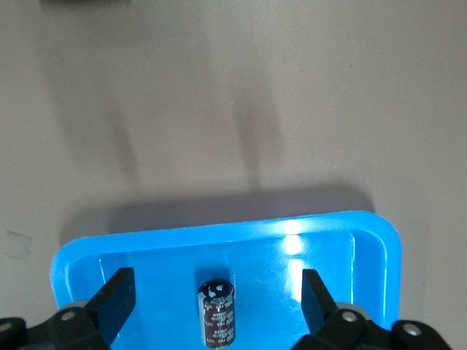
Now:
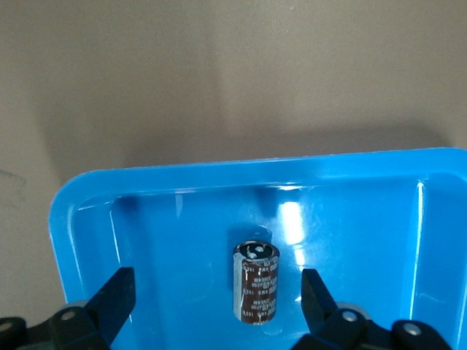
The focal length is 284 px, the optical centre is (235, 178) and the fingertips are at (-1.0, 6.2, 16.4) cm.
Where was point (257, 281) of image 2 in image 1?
[215, 315]
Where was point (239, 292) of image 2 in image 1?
[203, 324]
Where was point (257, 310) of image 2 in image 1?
[217, 338]
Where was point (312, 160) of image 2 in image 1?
[264, 223]
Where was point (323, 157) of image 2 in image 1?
[272, 221]
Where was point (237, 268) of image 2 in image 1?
[200, 305]
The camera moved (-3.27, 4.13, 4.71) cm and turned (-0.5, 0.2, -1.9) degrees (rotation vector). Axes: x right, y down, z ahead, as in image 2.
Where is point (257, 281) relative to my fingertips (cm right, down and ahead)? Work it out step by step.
In image 1: (215, 315)
Lens distortion: small
With the camera's turn undone = (215, 315) rotated by (0.5, -0.2, 1.9) degrees = (210, 311)
Disparity in x = 210 - 257 = -47 px
Pixels from centre = 210 - 235 = -25 px
Depth = (focal length * move right - pixels from centre * move ahead) / disparity = (284 * (-3.27) - (-25) * 4.71) / (-47) = (-928.68 - (-117.75)) / (-47) = -810.93 / (-47) = 17.3 cm
Right of the camera = (x - centre x) * depth / focal length = (257 - 235) * 17.3 / 284 = 1.3 cm
Down from the camera = (y - centre y) * depth / focal length = (281 - 178) * 17.3 / 284 = 6.3 cm
Offset = (right, down, depth) - fingertips = (1.3, 6.3, 17.3) - (-1.0, 6.2, 16.4) = (2.3, 0.1, 0.9) cm
Would closing now pinch that exact spot? maybe
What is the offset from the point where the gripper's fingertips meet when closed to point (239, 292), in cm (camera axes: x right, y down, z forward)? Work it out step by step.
In image 1: (203, 324)
Lens distortion: small
With the camera's turn undone = (203, 324) rotated by (0.5, -0.2, 1.9) degrees = (197, 320)
Disparity in x = 197 - 239 = -42 px
Pixels from centre = 197 - 235 = -38 px
Depth = (focal length * move right - pixels from centre * move ahead) / disparity = (284 * (-3.27) - (-38) * 4.71) / (-42) = (-928.68 - (-178.98)) / (-42) = -749.7 / (-42) = 17.9 cm
Right of the camera = (x - centre x) * depth / focal length = (239 - 235) * 17.9 / 284 = 0.3 cm
Down from the camera = (y - centre y) * depth / focal length = (292 - 178) * 17.9 / 284 = 7.2 cm
Offset = (right, down, depth) - fingertips = (0.3, 7.2, 17.9) - (-1.0, 6.2, 16.4) = (1.3, 1.0, 1.5) cm
Would closing now pinch that exact spot? maybe
